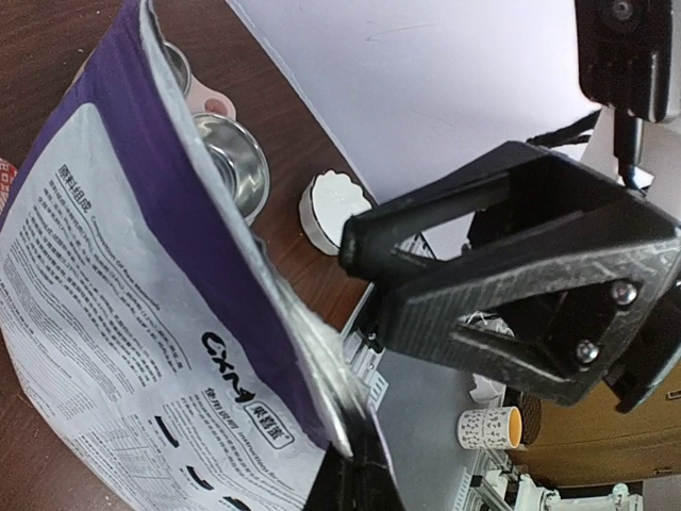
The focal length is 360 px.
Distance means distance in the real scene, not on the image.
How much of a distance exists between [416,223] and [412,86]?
1.911ft

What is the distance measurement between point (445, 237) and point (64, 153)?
2.344ft

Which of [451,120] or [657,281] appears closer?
[657,281]

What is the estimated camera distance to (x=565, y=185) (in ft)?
0.333

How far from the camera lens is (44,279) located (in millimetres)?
135

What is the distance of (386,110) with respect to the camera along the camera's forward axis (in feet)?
2.052

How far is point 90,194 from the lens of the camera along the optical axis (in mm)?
117

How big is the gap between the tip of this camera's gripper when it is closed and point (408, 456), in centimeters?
54.5

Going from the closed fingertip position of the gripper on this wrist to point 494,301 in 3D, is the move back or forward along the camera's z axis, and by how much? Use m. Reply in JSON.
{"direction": "back", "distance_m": 0.025}

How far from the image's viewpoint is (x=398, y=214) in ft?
0.300

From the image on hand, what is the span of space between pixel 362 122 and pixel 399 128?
7.5cm

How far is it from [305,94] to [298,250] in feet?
1.190

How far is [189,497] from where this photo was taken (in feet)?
0.609

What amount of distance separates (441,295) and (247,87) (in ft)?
1.859

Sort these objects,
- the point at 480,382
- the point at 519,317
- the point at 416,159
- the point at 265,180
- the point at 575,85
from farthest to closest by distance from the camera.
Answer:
the point at 480,382 → the point at 416,159 → the point at 575,85 → the point at 265,180 → the point at 519,317

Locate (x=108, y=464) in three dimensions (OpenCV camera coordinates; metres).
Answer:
(-0.182, 0.149, 0.198)

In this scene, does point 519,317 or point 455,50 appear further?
point 455,50

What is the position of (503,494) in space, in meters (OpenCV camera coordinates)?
(0.413, 0.612, 0.768)

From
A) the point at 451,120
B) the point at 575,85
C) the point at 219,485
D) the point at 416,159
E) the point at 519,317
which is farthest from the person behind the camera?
the point at 416,159

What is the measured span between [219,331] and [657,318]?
0.154 meters

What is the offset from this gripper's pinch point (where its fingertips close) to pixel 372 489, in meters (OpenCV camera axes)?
(0.004, -0.006, -0.028)

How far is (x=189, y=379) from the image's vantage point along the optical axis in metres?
0.152

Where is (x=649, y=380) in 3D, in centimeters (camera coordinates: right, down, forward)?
(9.6, 3.7, 8.3)

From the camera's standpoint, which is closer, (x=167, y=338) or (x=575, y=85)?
(x=167, y=338)

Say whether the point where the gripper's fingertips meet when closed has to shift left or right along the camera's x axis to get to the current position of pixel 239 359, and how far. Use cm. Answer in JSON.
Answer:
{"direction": "left", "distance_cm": 4.7}

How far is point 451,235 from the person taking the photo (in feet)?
2.430

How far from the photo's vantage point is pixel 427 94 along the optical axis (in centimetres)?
57.7
